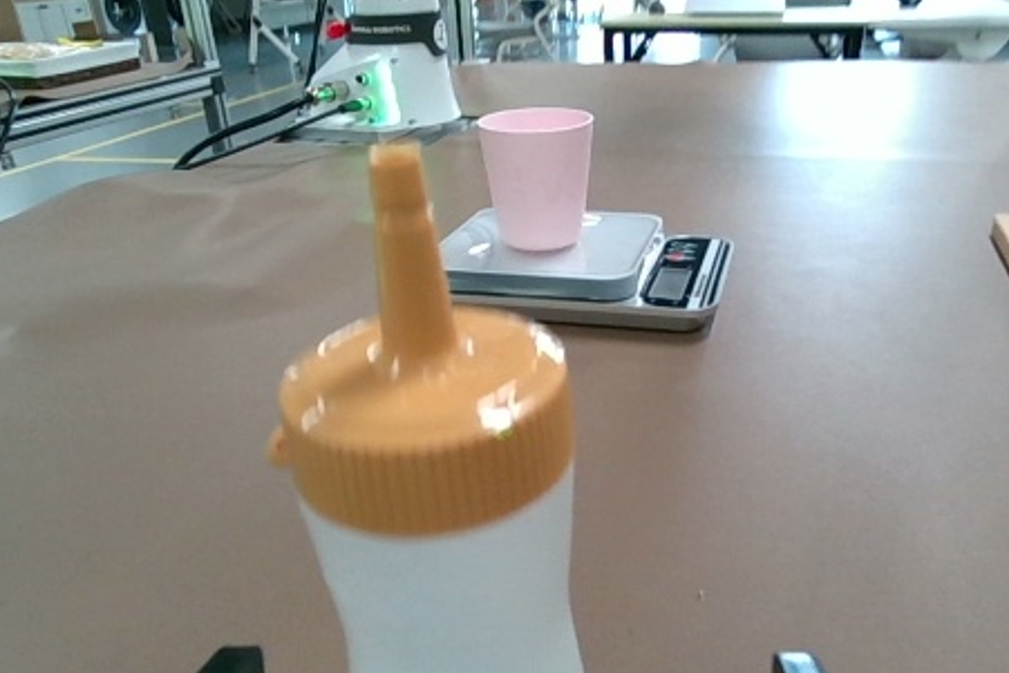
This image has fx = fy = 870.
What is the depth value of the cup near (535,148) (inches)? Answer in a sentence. Relative to the camera, the cup near (535,148) sits at a depth of 21.3 in.
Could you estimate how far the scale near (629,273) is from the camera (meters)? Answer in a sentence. From the viewpoint of this photo, the scale near (629,273) is 0.551 m away.
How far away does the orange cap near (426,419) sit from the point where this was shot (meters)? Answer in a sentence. In this image, the depth of the orange cap near (426,419) is roughly 0.139 m.
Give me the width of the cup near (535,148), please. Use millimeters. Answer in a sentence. To grasp the cup near (535,148), the gripper must open about 64 mm.
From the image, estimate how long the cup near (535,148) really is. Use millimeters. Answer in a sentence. The longest measurement of the cup near (535,148) is around 94 mm.
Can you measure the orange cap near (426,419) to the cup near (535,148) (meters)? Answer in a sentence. A straight line from the orange cap near (426,419) to the cup near (535,148) would be 0.426 m long.
